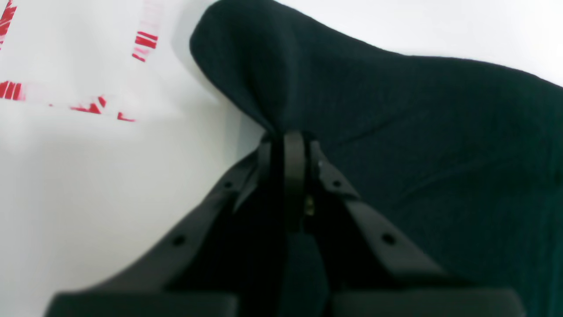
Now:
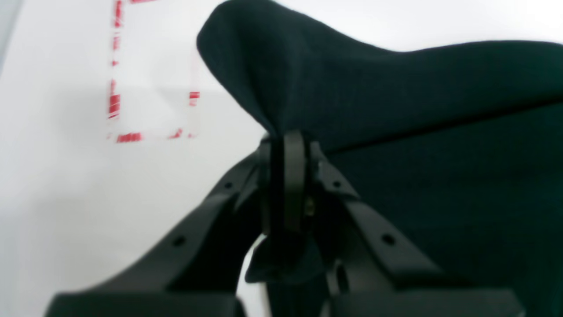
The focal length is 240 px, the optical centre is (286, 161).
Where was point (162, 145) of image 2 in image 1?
[59, 119]
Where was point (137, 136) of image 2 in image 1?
[10, 89]
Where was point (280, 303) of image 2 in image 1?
out of view
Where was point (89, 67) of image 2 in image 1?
out of view
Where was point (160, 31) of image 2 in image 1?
out of view
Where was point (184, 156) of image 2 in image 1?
[97, 151]
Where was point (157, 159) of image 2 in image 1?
[42, 143]
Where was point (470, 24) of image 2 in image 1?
[555, 70]
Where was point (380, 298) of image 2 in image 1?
on the gripper
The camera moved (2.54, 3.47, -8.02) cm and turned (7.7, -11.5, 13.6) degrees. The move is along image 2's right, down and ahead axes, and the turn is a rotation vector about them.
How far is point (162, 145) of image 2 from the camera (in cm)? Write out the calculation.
In image 1: (59, 119)
Lens distortion: small
With the camera's turn undone = (59, 119) rotated by (-7.7, 11.5, -13.6) degrees = (137, 196)
Parallax in y = 196 - 145 = 51 px
Pixels from centre = 196 - 161 = 35 px
Depth = (focal length × move down - pixels from centre × move ahead) / parallax = (240 × 3.47 - 35 × (-8.02)) / 51 = (832.8 - (-280.7)) / 51 = 1113.5 / 51 = 21.8 cm
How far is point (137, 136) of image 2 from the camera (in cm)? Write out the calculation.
In image 1: (10, 89)
Lens distortion: too large to triangulate
Depth ≈ 22.2 cm
